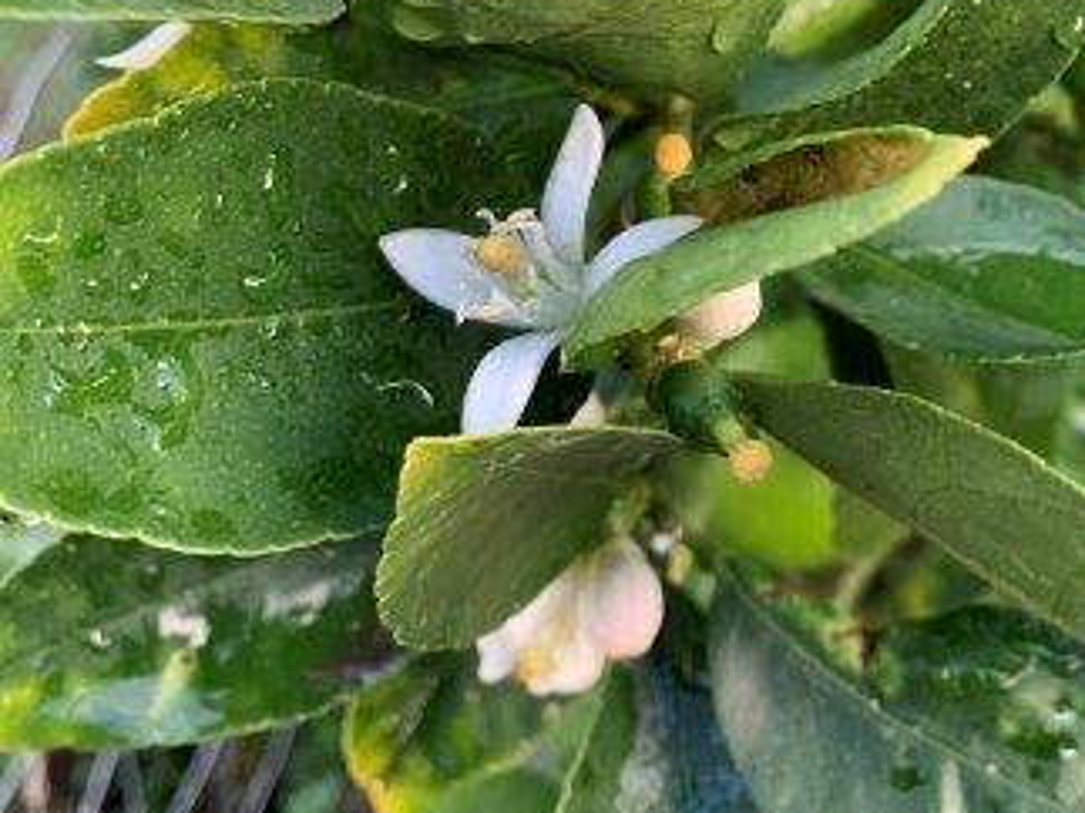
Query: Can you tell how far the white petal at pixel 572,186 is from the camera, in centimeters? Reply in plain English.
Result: Around 38.6 cm.
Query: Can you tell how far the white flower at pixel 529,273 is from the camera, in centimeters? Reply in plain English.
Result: Around 38.1 cm.
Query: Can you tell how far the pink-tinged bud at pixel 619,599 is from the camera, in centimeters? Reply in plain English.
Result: Around 40.6 cm.
